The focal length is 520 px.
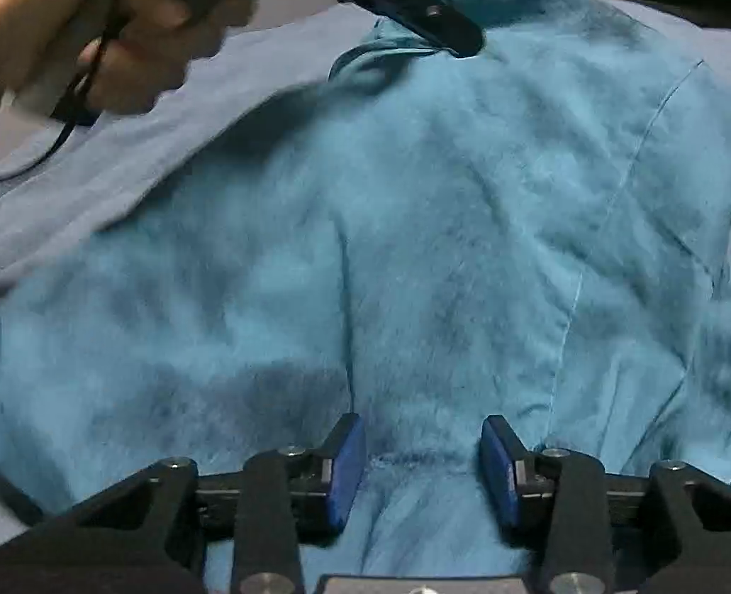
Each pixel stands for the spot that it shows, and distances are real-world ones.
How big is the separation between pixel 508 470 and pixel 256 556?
5.4cm

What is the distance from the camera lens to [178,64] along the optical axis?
0.661 feet

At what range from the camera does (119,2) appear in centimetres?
17.3

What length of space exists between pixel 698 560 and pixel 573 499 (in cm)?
2.4

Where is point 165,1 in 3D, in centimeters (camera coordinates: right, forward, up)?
(-8.1, 17.4, 11.4)

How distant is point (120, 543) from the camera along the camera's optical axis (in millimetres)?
64

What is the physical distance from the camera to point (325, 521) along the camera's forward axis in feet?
0.305

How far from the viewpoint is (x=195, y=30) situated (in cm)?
19.4

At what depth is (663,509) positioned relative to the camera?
7.0cm

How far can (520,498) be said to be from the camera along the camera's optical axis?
0.089 meters

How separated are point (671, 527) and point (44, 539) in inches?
3.71

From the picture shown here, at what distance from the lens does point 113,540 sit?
2.54 inches

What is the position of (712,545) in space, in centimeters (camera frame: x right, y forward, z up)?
(4.9, 5.8, -3.6)

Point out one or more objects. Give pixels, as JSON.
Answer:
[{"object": "garment", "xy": [420, 237]}]
